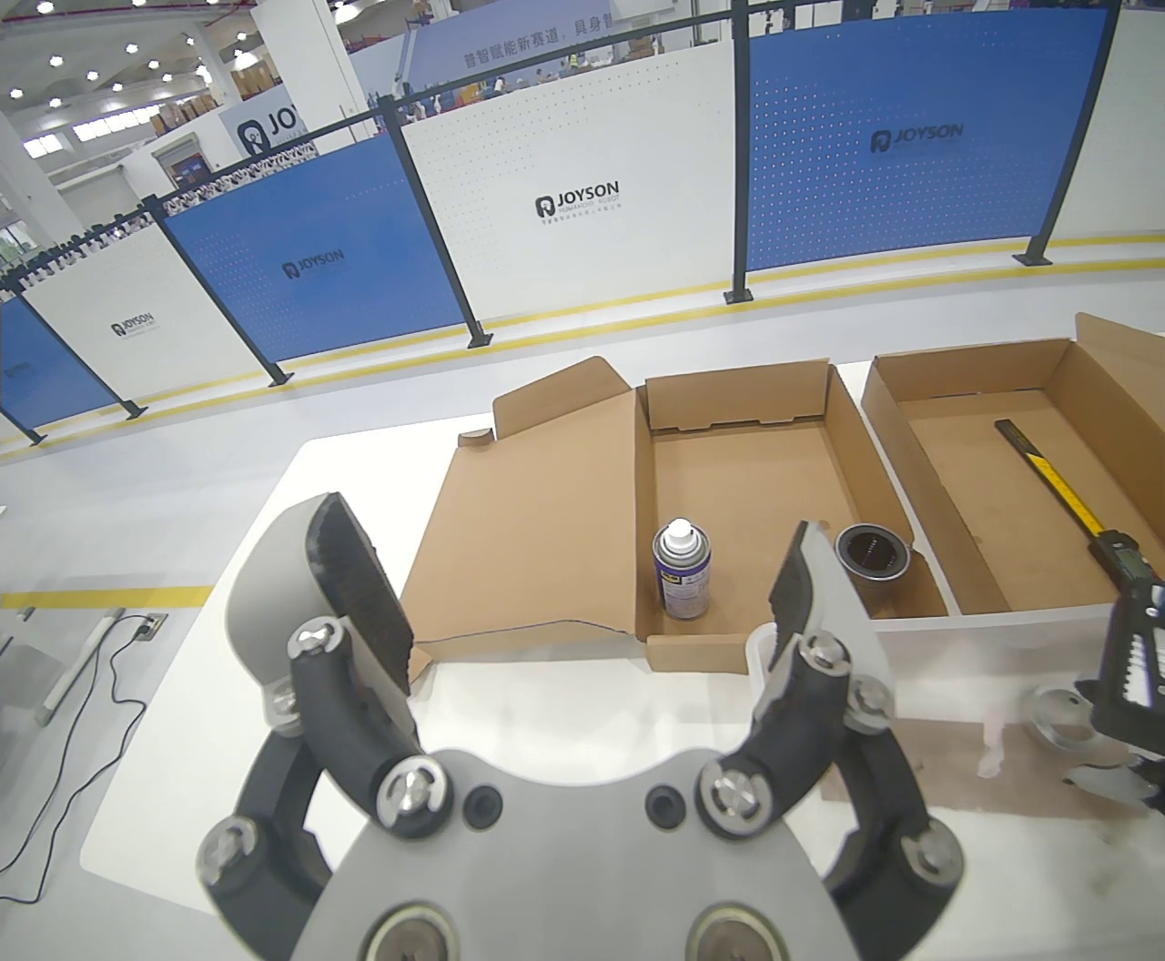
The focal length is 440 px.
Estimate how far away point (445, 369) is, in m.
2.374
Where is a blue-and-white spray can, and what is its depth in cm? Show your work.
Position in the image: (683, 568)
Endpoints: (655, 569), (709, 569)
Apparent size = 709 - 655 = 54 px
Actual size: about 4.0 cm
Distance = focal length * actual size / apparent size = 440 * 4.0 / 54 = 32.6 cm
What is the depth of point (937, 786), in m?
0.276
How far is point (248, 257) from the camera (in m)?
2.293
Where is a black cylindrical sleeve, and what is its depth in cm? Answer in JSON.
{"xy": [873, 557], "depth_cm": 33.1}
